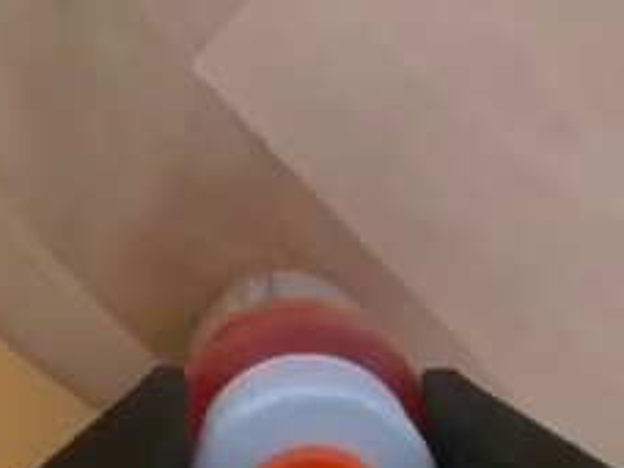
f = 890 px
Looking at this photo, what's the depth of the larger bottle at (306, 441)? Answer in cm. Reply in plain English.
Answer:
The larger bottle at (306, 441) is at a depth of 8.9 cm.
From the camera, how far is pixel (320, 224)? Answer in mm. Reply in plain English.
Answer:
The distance between the lens and pixel (320, 224) is 184 mm.
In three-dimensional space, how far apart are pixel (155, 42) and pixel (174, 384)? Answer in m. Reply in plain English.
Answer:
From pixel (155, 42) to pixel (174, 384) it is 0.100 m.
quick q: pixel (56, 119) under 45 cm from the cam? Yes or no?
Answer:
Yes.
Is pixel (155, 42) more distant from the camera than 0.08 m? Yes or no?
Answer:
Yes.
